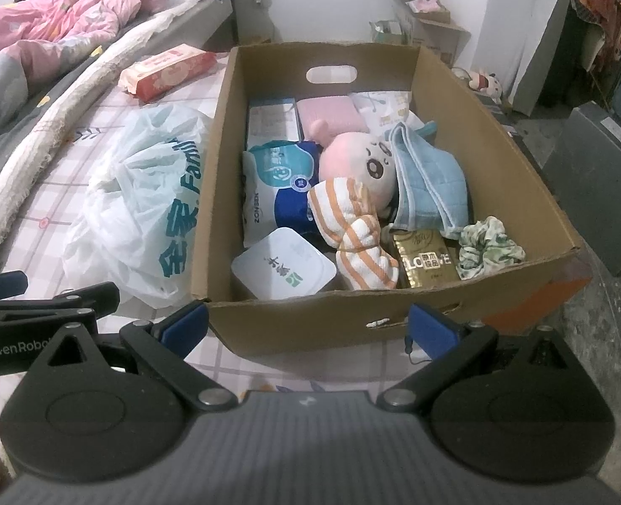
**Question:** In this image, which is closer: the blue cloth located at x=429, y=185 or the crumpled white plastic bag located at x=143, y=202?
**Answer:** The crumpled white plastic bag

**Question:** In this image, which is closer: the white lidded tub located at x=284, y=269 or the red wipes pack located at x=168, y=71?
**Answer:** The white lidded tub

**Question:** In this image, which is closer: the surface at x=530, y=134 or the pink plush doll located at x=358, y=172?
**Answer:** The pink plush doll located at x=358, y=172

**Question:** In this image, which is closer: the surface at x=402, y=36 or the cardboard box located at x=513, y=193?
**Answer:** The cardboard box located at x=513, y=193

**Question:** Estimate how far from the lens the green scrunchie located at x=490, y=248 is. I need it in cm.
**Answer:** Approx. 24.6 cm

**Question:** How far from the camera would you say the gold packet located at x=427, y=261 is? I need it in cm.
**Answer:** Approx. 26.5 cm

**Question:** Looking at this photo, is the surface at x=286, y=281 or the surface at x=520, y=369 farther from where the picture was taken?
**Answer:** The surface at x=286, y=281

